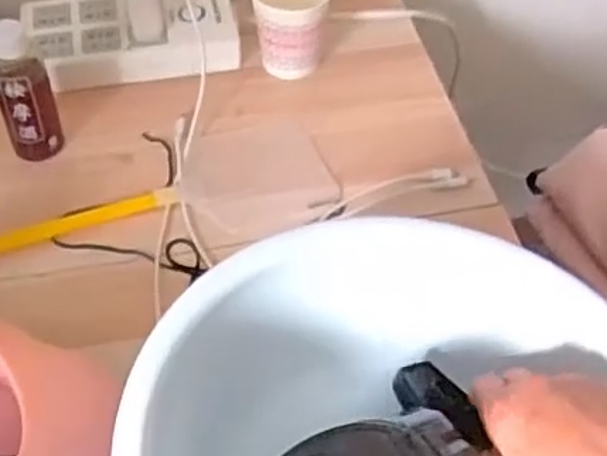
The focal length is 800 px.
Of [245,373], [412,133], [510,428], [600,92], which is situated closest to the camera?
[510,428]

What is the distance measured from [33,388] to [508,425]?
277 millimetres

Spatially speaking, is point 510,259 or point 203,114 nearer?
point 510,259

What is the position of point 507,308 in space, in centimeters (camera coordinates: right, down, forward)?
(12.3, 4.8, 49.6)

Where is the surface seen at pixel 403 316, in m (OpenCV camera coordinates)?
(0.062, 0.055, 0.506)

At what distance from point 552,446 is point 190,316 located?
0.642 ft

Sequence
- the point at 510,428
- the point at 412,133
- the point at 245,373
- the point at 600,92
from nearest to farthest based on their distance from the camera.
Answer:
the point at 510,428 < the point at 245,373 < the point at 412,133 < the point at 600,92

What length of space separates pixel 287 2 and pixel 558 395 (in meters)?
0.398

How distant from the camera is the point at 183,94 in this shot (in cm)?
70.6

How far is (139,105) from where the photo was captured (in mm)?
702

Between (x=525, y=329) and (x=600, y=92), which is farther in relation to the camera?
(x=600, y=92)

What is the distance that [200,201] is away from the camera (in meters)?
0.635

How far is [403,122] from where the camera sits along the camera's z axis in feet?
2.289

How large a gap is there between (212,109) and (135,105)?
0.069 m

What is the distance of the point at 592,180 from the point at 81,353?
51.2 cm

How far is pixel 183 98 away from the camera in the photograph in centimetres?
70.4

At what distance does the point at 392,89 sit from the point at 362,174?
11.1 cm

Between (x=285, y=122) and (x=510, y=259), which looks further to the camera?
(x=285, y=122)

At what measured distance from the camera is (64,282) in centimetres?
56.7

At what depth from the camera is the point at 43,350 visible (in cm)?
51.4

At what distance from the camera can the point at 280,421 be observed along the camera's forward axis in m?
0.491

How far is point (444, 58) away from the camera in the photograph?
35.32 inches

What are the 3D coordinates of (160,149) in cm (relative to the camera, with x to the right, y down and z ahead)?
(-12.2, -6.7, 67.8)
